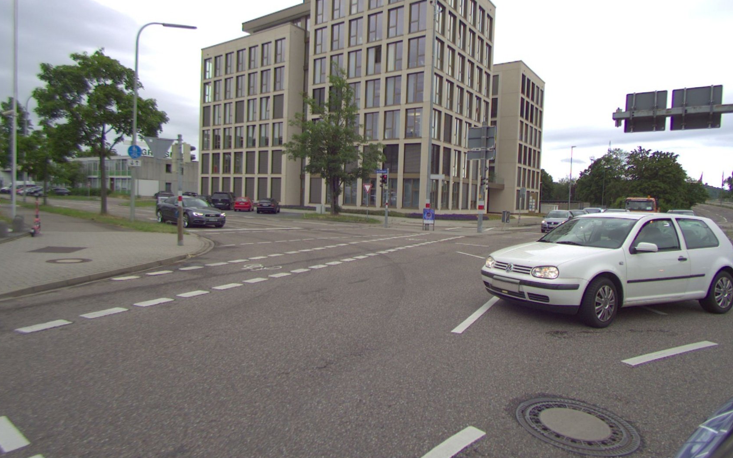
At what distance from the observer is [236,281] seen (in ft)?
24.8

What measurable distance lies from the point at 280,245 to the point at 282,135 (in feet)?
145

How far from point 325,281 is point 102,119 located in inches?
679

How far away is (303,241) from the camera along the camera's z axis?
15.3 meters

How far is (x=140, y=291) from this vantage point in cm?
671

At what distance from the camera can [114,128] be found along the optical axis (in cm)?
2193

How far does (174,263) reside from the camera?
9.63m

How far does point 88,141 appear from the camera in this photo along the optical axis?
70.2 ft

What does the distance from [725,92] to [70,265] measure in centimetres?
2424

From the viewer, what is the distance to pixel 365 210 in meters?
44.0

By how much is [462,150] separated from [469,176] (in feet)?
12.6

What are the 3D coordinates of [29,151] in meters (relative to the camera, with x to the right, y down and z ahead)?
(-22.16, -4.92, 28.21)

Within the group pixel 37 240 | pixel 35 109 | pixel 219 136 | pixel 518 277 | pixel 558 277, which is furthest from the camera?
pixel 219 136

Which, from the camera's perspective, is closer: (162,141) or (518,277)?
(518,277)

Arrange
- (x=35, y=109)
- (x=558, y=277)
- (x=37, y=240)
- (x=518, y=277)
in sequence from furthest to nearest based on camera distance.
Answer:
(x=35, y=109) > (x=37, y=240) > (x=518, y=277) > (x=558, y=277)

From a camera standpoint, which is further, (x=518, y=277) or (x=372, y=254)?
(x=372, y=254)

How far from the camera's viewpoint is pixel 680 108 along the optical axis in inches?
738

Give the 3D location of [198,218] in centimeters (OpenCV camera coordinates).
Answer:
(-760, -47, 1955)

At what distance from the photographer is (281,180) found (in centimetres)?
5585

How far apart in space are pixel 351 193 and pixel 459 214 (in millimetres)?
13324

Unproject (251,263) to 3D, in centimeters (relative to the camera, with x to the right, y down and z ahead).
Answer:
(-263, 75, 987)

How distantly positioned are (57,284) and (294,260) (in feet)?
15.6

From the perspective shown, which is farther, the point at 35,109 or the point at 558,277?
the point at 35,109
